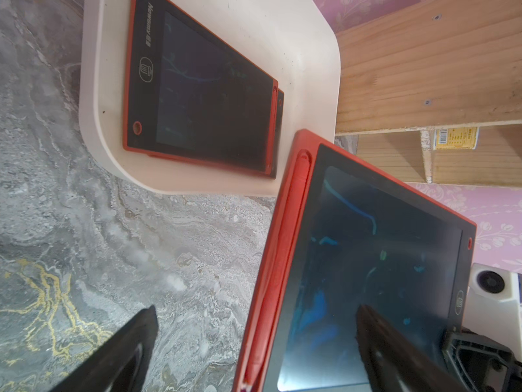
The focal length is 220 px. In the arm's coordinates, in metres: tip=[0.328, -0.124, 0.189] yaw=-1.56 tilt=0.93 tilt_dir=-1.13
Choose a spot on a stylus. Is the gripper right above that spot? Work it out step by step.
Stylus: pixel (301, 168)
Where the gripper would land: (111, 234)
Error right in the picture ≈ 0.038 m
Error up in the picture ≈ 0.060 m
Picture right, in the arm's axes = (cos(yaw), sin(yaw)) = (cos(-1.56), sin(-1.56)) = (0.011, -1.000)
Picture up, in the arm's axes = (-sin(yaw), cos(yaw)) = (1.000, 0.011)
Move = error right * picture right + error up * picture up = 0.038 * (0.011, -1.000) + 0.060 * (1.000, 0.011) = (0.060, -0.037) m
Goal = tip + move = (0.328, -0.124) + (0.060, -0.037) = (0.388, -0.161) m
Distance to move = sqrt(0.060^2 + (-0.037)^2) = 0.070 m
Lined up (within 0.02 m)? 0.070 >= 0.02, so no
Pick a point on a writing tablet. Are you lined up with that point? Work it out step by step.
Writing tablet: pixel (203, 102)
Where the gripper would land: (111, 234)
Error right in the picture ≈ 0.101 m
Error up in the picture ≈ 0.127 m
Picture right, in the arm's axes = (cos(yaw), sin(yaw)) = (cos(-1.56), sin(-1.56)) = (0.011, -1.000)
Picture up, in the arm's axes = (-sin(yaw), cos(yaw)) = (1.000, 0.011)
Move = error right * picture right + error up * picture up = 0.101 * (0.011, -1.000) + 0.127 * (1.000, 0.011) = (0.128, -0.100) m
Goal = tip + move = (0.328, -0.124) + (0.128, -0.100) = (0.456, -0.224) m
Distance to move = sqrt(0.128^2 + (-0.100)^2) = 0.162 m
Lined up (within 0.02 m)? 0.162 >= 0.02, so no
